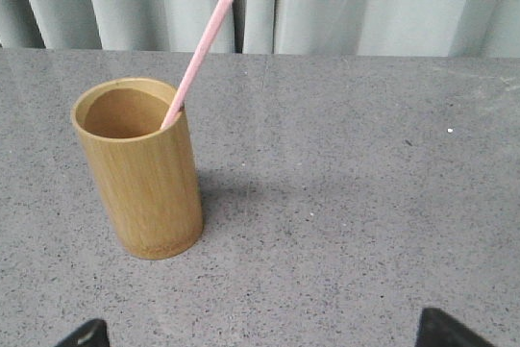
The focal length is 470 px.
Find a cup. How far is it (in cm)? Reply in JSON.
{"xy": [140, 162], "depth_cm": 32.6}
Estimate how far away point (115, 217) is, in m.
0.377
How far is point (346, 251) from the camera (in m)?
0.414
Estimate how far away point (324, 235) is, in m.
0.427
